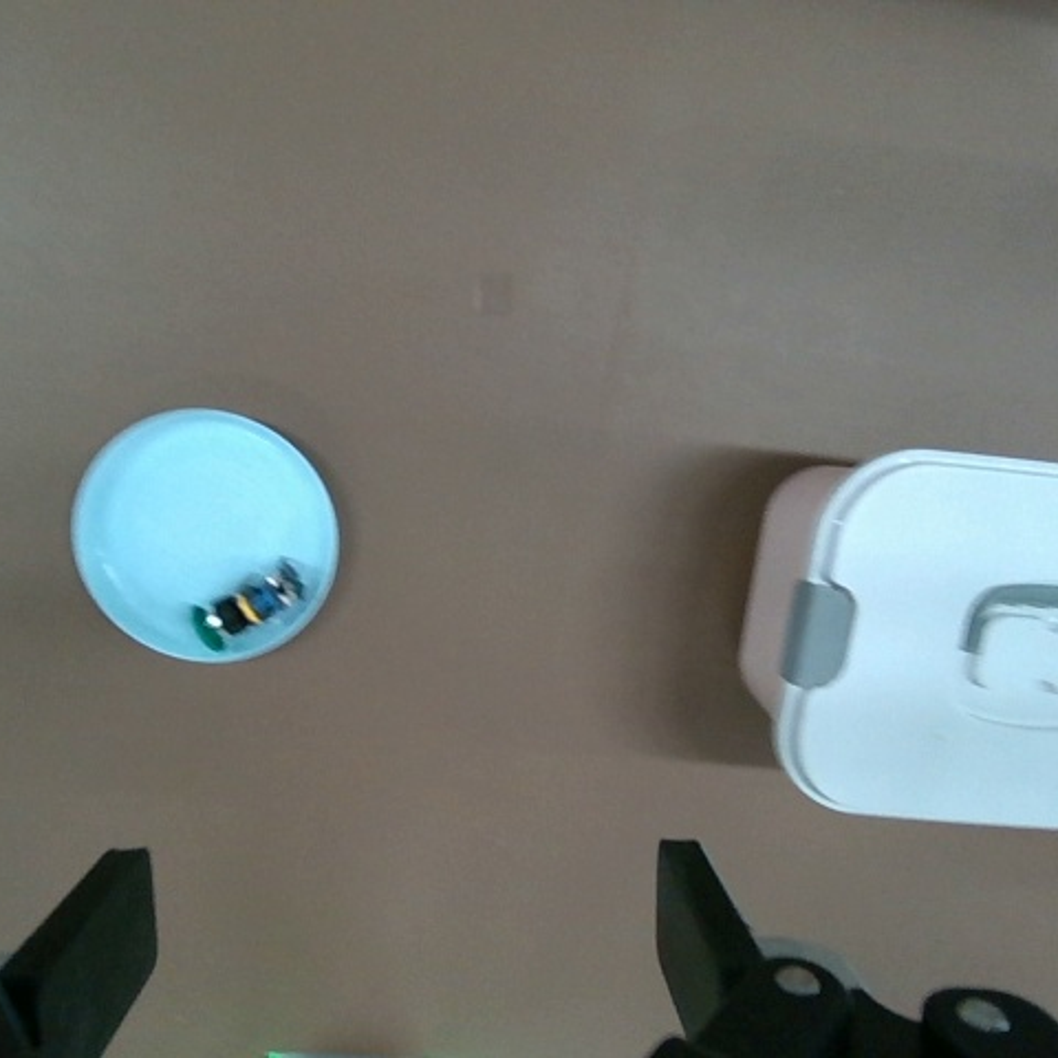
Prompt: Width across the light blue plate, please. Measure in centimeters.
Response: Approximately 18.8 centimeters.

